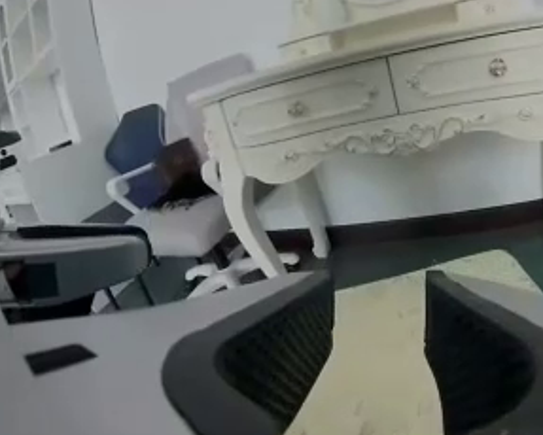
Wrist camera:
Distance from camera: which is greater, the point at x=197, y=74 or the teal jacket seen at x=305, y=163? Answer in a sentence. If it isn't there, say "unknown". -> unknown
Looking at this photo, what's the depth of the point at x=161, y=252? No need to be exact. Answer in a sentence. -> That's 0.91 m.
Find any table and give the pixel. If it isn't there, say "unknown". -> x=417, y=99
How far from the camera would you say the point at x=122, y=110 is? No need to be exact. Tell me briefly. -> Estimated at 1.48 m.
